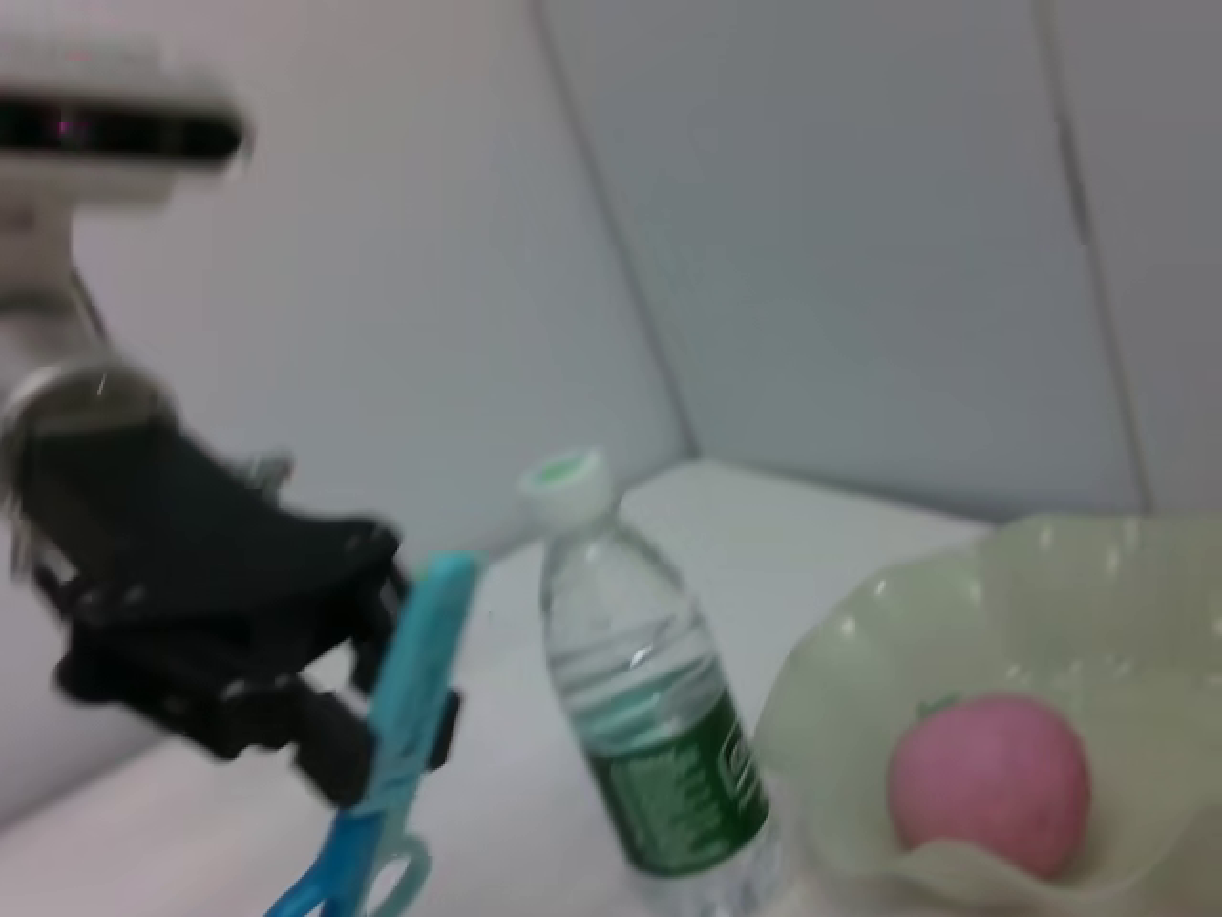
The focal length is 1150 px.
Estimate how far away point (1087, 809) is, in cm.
38.0
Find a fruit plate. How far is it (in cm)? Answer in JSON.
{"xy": [1093, 616], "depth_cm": 47.8}
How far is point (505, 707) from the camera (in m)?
0.643
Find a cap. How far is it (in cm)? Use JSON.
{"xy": [566, 488], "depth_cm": 38.1}
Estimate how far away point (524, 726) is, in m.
0.614
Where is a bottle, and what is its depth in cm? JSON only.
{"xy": [634, 663], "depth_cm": 39.5}
